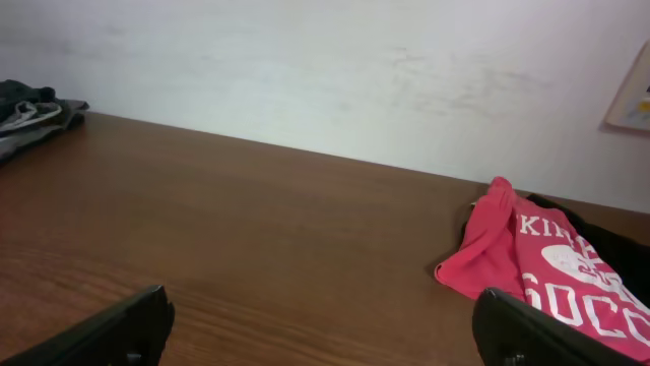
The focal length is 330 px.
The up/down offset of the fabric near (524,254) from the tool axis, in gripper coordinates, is 15 centimeters down.
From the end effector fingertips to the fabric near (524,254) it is 35 centimeters.
